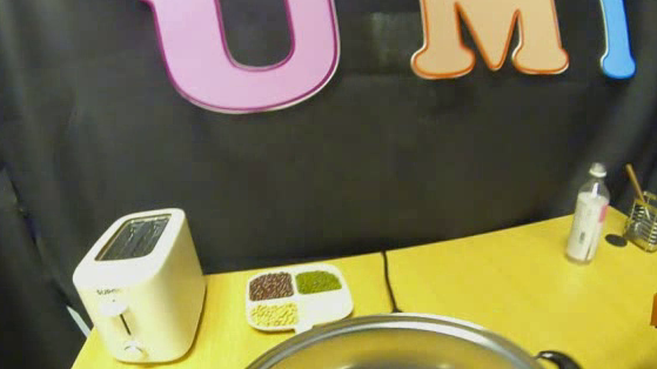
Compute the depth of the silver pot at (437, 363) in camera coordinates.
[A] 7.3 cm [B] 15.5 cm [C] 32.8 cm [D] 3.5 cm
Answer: C
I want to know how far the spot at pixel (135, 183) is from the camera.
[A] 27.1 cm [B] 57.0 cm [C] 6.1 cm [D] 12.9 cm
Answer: B
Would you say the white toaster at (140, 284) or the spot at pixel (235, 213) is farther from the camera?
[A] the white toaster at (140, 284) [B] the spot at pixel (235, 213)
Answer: B
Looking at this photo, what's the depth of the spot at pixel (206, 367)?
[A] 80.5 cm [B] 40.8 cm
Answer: B
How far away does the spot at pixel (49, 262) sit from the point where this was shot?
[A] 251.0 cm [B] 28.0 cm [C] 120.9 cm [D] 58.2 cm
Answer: D
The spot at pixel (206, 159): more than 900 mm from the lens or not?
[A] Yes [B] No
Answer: B
